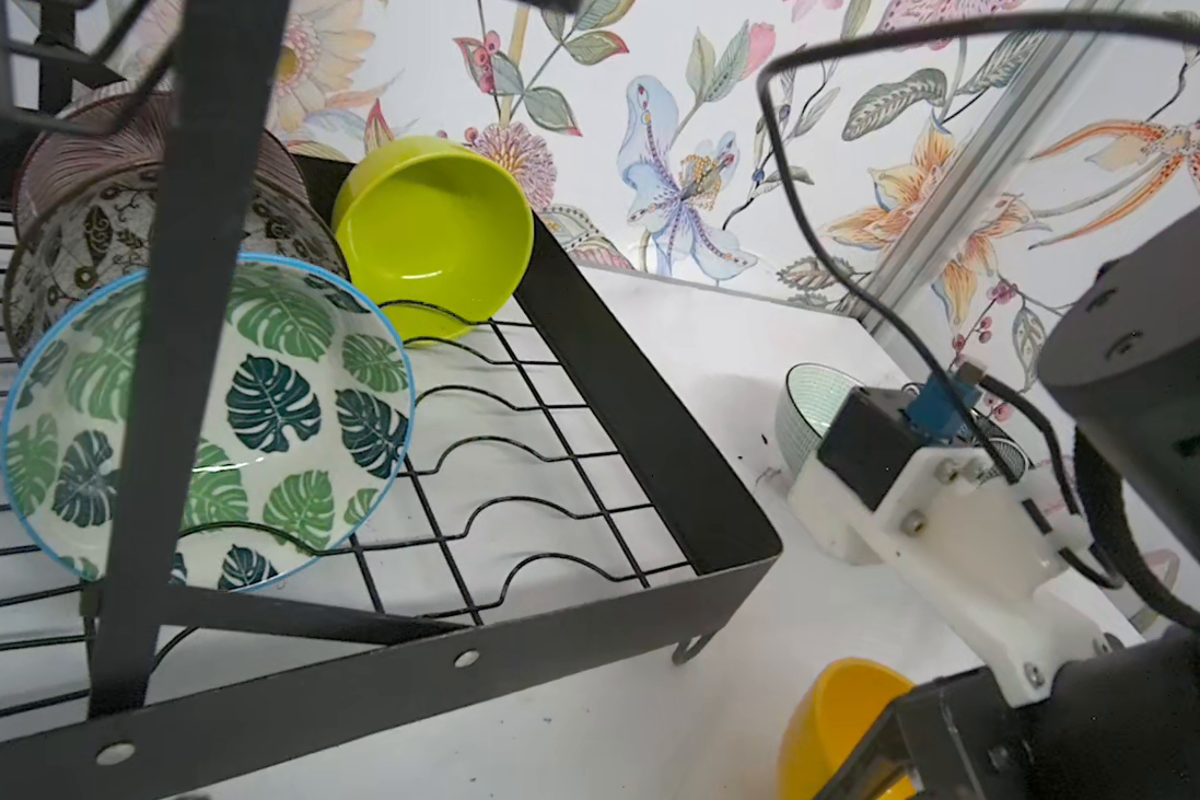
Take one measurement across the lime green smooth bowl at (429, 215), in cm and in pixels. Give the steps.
True size: about 11.2 cm
Edge pixels: (364, 158), (502, 306)
Size in pixels = sqrt((502 - 364)^2 + (306 - 158)^2) = 202 px
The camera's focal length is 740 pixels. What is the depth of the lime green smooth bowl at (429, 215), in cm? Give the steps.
Distance = focal length * true size / size in pixels = 740 * 11.2 / 202 = 41.0 cm
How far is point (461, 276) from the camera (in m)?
0.437
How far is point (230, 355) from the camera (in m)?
0.273
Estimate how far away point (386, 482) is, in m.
0.284
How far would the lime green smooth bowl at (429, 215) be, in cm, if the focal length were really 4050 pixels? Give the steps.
Distance = focal length * true size / size in pixels = 4050 * 11.2 / 202 = 224.6 cm
